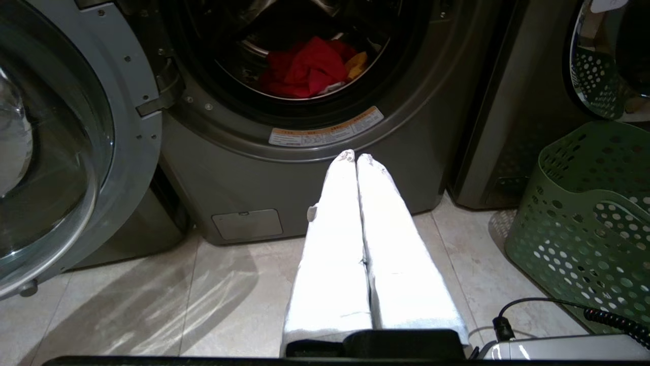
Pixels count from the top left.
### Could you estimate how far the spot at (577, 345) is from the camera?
445 mm

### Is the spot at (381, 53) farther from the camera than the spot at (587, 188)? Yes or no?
no

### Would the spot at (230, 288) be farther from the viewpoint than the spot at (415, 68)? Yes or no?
yes

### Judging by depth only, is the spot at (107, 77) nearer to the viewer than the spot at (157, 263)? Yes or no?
yes

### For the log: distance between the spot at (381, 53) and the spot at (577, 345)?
590 mm

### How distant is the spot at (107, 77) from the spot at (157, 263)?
581 mm

